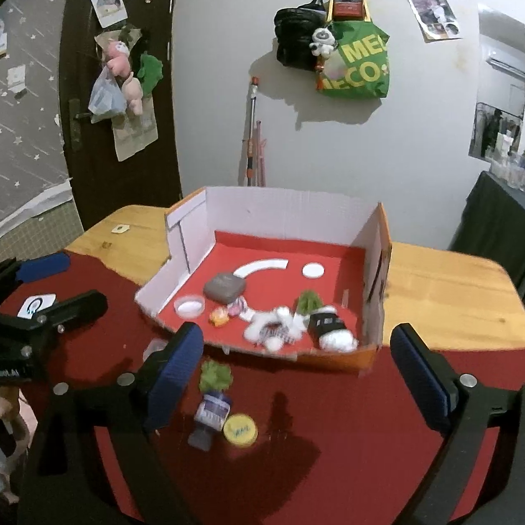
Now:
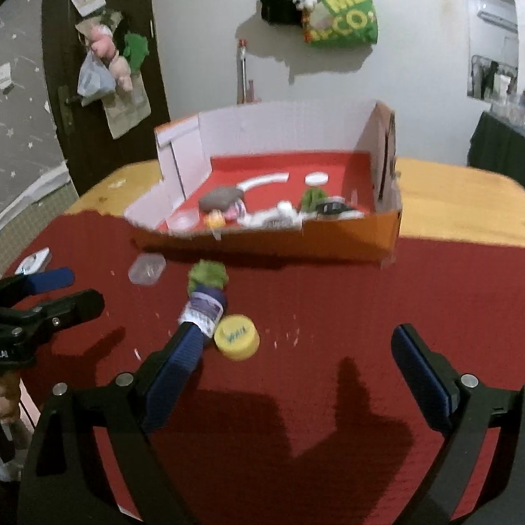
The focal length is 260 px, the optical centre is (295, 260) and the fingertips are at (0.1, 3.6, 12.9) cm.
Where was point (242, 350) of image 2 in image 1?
[245, 444]
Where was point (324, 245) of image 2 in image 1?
[314, 362]
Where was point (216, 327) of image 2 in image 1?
[225, 423]
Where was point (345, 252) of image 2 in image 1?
[331, 366]
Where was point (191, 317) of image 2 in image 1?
[206, 416]
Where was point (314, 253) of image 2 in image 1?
[305, 364]
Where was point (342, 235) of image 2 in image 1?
[329, 361]
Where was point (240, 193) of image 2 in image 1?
[243, 284]
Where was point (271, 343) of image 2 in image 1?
[266, 438]
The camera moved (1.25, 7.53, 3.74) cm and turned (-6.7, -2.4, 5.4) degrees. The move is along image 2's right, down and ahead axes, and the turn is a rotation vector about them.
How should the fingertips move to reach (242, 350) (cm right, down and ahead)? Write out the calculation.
Same point in image 1: (245, 444)
Lens distortion: too large to triangulate
Estimated depth ≈ 15.0 cm
Right of the camera ≈ -3.3 cm
Down from the camera ≈ 5.5 cm
From the fingertips = (right, down, depth) - fingertips = (-3.3, 5.5, 15.0) - (0.1, 3.6, 12.9) = (-3.4, 1.9, 2.1) cm
Is that point where the fingertips would close? no
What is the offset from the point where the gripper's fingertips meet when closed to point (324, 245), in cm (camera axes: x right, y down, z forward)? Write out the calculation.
Same point in image 1: (314, 362)
Lens distortion: too large to triangulate
Estimated depth ≈ 19.2 cm
Right of the camera = (x - centre x) × depth / focal length = (324 - 295) × 19.2 / 260 = 2.1 cm
Down from the camera = (y - centre y) × depth / focal length = (245 - 260) × 19.2 / 260 = -1.1 cm
From the fingertips = (right, down, depth) - fingertips = (2.1, -1.1, 19.2) - (0.1, 3.6, 12.9) = (2.0, -4.7, 6.3) cm
Is that point where the fingertips would close? no
